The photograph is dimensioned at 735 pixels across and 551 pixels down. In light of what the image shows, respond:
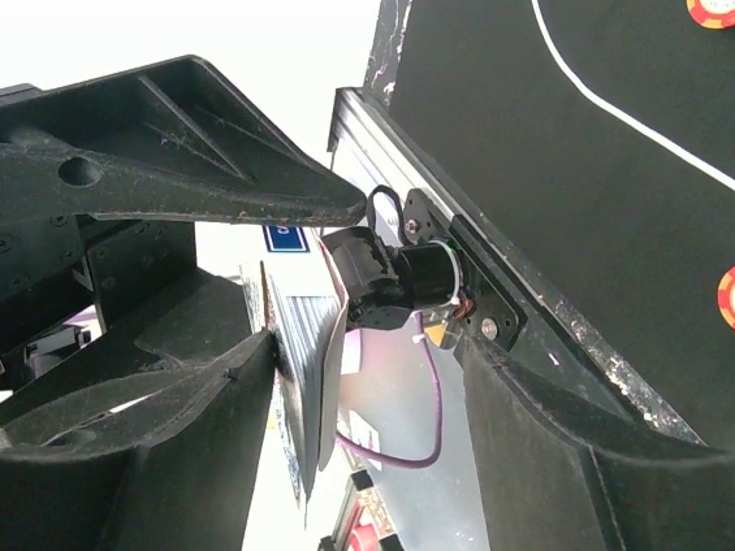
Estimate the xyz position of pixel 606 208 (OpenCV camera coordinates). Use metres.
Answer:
(0.157, -0.044, 0.330)

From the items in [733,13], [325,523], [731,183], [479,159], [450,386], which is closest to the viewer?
[733,13]

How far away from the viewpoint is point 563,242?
1.208 feet

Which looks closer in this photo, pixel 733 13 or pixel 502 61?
pixel 733 13

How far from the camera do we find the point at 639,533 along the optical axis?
0.055 metres

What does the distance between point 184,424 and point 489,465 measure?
0.067m

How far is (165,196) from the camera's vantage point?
0.142m

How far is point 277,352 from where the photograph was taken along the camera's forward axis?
141 mm

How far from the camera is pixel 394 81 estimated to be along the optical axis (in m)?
0.545

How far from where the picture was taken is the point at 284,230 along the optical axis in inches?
5.96

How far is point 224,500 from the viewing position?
0.318 feet

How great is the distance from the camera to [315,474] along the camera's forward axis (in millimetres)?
132

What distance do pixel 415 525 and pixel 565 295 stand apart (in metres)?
0.453

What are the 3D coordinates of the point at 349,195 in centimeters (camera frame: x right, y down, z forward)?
(-0.6, -2.5, 16.1)

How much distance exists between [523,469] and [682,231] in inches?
10.13

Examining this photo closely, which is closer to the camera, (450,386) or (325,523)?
(450,386)

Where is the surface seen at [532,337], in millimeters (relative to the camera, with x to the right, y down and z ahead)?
(137, 51, 420)

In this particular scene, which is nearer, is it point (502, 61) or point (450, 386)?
point (502, 61)

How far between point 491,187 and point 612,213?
122 millimetres

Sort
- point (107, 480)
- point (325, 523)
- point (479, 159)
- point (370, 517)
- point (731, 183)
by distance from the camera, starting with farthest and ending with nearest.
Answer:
point (325, 523)
point (370, 517)
point (479, 159)
point (731, 183)
point (107, 480)

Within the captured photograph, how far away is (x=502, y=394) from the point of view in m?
0.102

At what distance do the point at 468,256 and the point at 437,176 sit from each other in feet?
0.290

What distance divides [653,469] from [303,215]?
12.0cm
